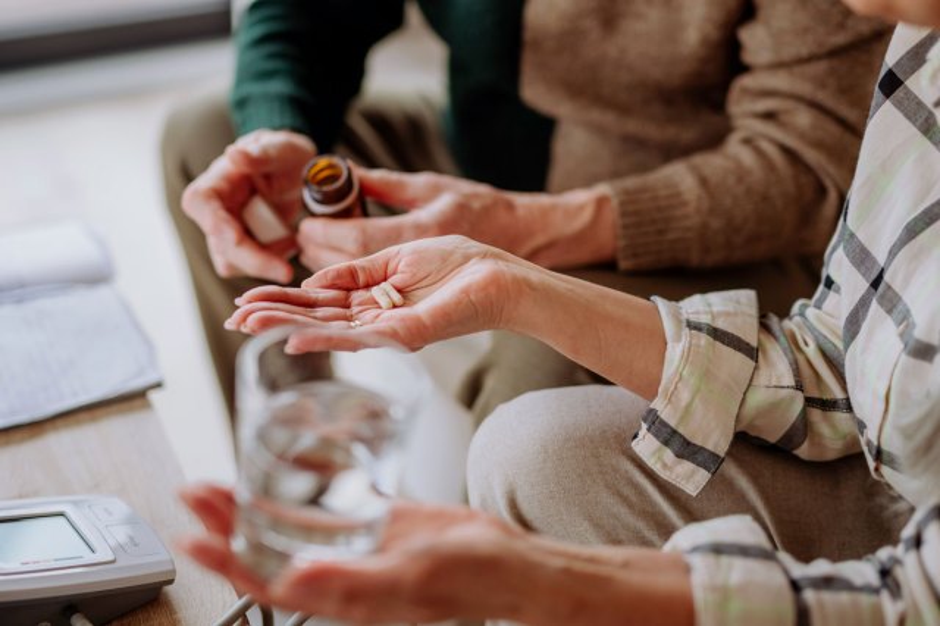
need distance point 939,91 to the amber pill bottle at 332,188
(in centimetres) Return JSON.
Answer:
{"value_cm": 46.8}
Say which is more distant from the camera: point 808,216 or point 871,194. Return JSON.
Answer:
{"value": "point 808,216"}
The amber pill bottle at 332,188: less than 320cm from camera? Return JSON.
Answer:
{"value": true}
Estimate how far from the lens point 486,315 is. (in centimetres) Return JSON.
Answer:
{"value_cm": 110.7}
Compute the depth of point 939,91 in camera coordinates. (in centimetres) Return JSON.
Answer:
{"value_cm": 110.0}
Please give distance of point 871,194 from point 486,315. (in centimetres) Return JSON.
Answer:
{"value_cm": 27.9}
